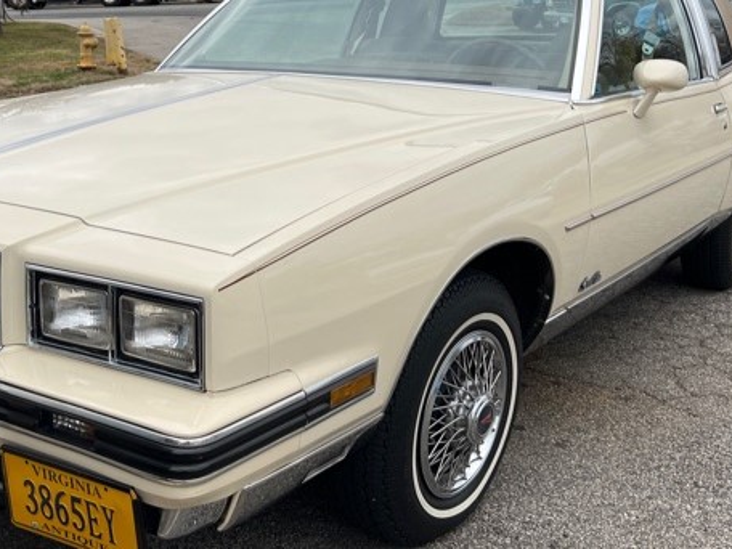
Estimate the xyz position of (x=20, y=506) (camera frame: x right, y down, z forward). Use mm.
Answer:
(-723, 487, 2199)

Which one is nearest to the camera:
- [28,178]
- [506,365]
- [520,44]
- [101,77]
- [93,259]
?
[93,259]

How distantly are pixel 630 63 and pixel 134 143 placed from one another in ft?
6.07

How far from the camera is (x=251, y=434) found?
6.71 ft

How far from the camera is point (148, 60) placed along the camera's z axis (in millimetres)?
17406

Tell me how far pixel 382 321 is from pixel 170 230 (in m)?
0.51

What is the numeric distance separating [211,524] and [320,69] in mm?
1986

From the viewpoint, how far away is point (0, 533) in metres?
2.79

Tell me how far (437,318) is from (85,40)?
13648 mm

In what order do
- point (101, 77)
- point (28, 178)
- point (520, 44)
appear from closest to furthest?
1. point (28, 178)
2. point (520, 44)
3. point (101, 77)

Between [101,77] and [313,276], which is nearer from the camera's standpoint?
[313,276]

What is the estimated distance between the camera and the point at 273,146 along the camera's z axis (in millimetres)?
2734

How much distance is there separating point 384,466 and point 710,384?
1.94 m

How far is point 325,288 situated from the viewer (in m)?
2.21

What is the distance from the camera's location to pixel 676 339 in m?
4.57

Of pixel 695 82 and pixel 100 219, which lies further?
pixel 695 82

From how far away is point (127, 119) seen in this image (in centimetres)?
304

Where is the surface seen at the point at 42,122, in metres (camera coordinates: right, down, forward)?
(-0.94, -0.44, 3.07)

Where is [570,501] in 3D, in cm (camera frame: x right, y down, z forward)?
(58, 64, 312)

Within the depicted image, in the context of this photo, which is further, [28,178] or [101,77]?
[101,77]

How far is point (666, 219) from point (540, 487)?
122 centimetres

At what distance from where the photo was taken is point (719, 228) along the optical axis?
4.89m

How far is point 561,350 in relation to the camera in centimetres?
438
